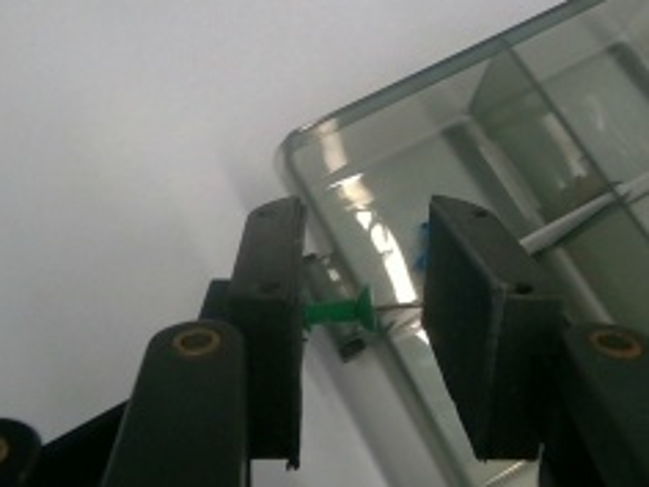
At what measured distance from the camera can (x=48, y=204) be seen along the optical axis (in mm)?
181

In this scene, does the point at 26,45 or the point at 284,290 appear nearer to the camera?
the point at 284,290

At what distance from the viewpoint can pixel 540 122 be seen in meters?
0.15

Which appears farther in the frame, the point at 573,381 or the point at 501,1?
the point at 501,1

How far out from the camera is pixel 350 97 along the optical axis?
192mm

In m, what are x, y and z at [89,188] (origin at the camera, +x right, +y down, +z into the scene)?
(-0.073, -0.017, 0.183)

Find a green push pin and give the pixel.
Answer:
(339, 309)

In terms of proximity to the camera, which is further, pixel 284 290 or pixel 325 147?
pixel 325 147

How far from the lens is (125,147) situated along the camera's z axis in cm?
18.7

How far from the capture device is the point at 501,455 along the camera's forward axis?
0.08 meters

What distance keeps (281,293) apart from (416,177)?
0.12 metres

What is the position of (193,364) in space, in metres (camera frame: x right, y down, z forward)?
(-0.014, 0.013, 0.063)

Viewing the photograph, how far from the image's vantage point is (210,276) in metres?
0.18

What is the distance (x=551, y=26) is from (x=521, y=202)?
0.05 m

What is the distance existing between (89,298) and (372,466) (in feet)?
0.30

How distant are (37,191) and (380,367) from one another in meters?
0.12

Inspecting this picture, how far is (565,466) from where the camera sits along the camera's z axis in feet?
0.23

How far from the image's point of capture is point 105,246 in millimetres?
178
